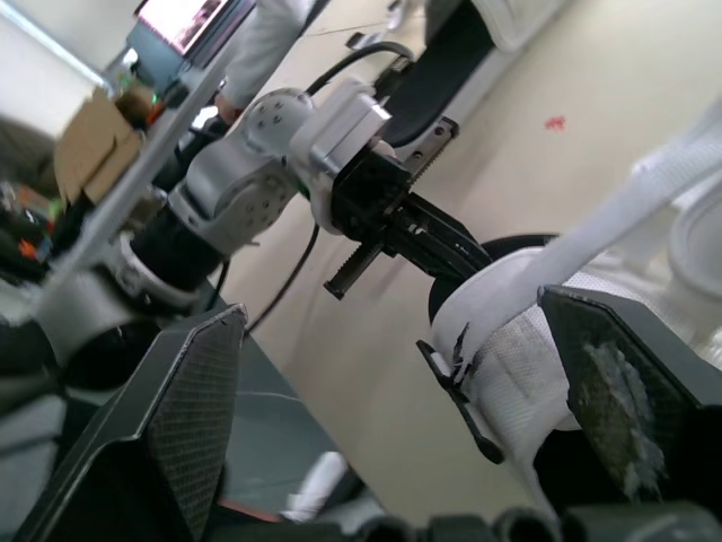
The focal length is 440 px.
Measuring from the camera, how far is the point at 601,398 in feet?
0.26

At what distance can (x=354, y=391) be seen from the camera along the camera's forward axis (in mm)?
267

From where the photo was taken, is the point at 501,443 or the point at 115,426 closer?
the point at 115,426

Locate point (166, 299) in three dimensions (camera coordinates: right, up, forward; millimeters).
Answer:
(-127, -16, 284)

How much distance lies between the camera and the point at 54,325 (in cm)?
26.1

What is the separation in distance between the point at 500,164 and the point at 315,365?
18.0 centimetres

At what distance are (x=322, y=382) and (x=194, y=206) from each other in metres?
0.14

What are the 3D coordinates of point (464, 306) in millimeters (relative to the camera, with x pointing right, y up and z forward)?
(38, -12, 166)

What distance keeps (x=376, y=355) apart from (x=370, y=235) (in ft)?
0.25

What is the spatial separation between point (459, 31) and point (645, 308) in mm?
324

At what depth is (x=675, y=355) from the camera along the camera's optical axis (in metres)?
0.07

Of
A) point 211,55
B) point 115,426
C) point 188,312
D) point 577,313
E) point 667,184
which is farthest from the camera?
point 211,55

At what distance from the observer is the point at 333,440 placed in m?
0.26

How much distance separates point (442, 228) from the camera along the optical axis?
0.748 ft

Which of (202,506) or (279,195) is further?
(279,195)

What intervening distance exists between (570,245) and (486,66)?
0.716 ft

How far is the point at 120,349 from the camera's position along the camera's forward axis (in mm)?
269

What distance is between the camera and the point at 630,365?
0.07 m

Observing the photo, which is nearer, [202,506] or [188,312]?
[202,506]

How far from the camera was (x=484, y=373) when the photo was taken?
0.520 ft

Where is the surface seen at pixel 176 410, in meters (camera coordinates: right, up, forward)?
(-0.029, -0.021, 0.067)

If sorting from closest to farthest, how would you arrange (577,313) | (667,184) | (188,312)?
(577,313) < (667,184) < (188,312)

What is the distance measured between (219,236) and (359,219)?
0.324 ft
